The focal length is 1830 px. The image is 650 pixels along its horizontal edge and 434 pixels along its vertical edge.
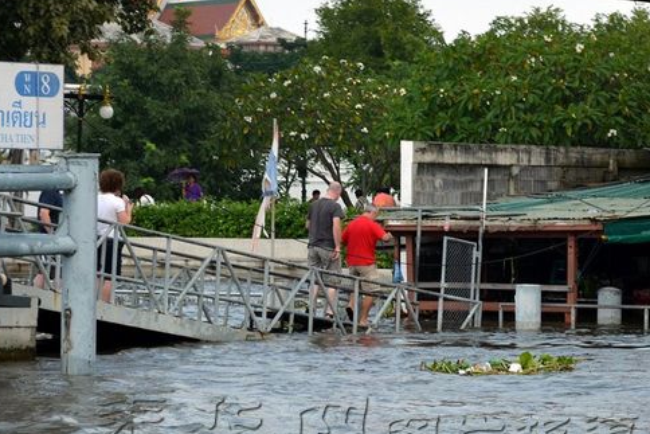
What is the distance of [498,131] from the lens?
38174mm

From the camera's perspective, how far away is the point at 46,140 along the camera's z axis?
55.1 ft

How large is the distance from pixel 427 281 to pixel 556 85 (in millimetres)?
10366

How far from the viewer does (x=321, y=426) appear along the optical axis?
14.4m

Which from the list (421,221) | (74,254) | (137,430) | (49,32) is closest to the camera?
(137,430)

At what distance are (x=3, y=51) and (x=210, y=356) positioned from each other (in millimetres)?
15496

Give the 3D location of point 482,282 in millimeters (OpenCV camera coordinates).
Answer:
(2532, 1056, 29253)

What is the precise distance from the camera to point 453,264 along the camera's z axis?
90.5 feet

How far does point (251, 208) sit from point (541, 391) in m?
30.6

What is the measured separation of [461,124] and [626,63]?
3736 millimetres

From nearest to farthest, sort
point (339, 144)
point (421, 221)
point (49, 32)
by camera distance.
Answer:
1. point (421, 221)
2. point (49, 32)
3. point (339, 144)

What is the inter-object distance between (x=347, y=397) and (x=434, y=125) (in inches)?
924

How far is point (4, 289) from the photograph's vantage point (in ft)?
60.3

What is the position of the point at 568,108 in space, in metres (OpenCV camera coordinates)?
(4.97, -2.22, 37.16)

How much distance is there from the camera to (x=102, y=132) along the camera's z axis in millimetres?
63317

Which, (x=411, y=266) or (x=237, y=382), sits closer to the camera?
(x=237, y=382)

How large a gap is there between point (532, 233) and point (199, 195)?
2434 cm

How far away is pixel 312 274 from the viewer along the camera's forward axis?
906 inches

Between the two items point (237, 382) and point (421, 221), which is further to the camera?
point (421, 221)

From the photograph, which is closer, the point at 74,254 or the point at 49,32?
the point at 74,254

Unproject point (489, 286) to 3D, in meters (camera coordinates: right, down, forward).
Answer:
(2.38, 1.01, 26.43)

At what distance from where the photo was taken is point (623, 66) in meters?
38.6

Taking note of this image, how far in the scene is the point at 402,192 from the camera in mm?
30814
